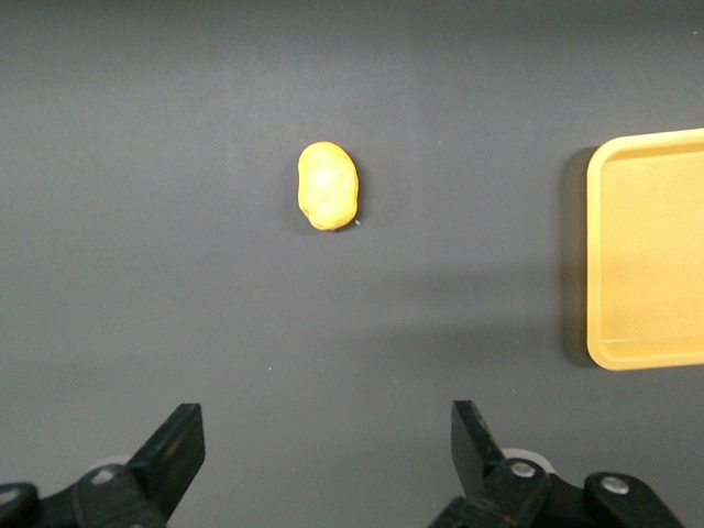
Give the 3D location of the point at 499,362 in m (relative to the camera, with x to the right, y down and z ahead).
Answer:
(0.180, 0.116, 0.528)

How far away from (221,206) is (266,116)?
0.12 metres

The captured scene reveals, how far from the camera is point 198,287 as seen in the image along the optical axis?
52.2 centimetres

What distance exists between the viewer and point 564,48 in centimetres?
45.6

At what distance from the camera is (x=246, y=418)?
55.5cm

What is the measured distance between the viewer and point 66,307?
0.53 meters

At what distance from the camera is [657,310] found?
0.51m

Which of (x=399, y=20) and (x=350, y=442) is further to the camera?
(x=350, y=442)

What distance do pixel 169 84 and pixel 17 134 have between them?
0.633 feet

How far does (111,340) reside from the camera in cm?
53.9

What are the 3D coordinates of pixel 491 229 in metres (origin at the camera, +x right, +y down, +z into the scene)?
(0.158, -0.046, 0.497)

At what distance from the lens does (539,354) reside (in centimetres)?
52.5

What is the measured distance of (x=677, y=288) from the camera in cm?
49.9

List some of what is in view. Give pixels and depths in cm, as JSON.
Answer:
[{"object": "table", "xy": [327, 446], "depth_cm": 55.9}]

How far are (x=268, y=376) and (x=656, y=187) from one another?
0.51 m

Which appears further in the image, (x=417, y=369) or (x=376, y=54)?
(x=417, y=369)

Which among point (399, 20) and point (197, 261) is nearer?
point (399, 20)

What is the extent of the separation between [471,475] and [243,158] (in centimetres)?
44.2
